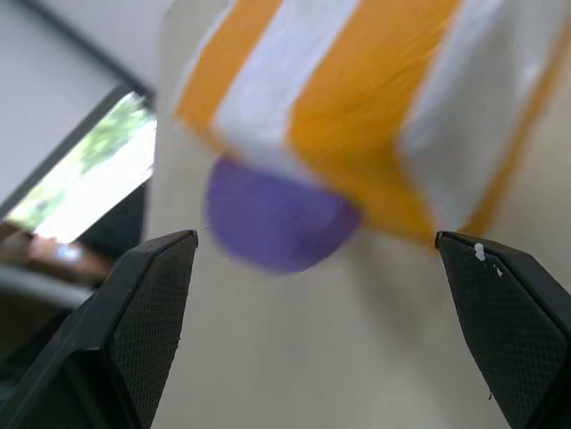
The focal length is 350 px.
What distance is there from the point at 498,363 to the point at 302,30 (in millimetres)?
159

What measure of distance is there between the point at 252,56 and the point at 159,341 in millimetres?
161

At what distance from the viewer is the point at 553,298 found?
0.063 metres

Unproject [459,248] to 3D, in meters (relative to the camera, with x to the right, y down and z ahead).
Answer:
(0.045, 0.008, 0.090)

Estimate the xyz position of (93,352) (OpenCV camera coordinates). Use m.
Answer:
(-0.030, 0.021, 0.054)

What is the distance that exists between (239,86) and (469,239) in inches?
5.57

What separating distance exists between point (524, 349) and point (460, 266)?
1.06 inches

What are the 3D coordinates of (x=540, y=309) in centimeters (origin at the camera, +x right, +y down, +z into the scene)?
(4.5, 1.6, 6.2)

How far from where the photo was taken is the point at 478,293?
80 millimetres

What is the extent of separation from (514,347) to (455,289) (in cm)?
2.5

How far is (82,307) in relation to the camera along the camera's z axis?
6.3 centimetres

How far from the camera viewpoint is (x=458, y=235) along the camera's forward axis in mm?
96

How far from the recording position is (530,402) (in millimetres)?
63

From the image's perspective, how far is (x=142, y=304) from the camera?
0.066 metres

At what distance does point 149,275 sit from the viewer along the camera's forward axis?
69 millimetres

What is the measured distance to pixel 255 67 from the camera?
0.183 meters

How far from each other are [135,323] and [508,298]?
7.2 centimetres

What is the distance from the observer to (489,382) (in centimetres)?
7.7
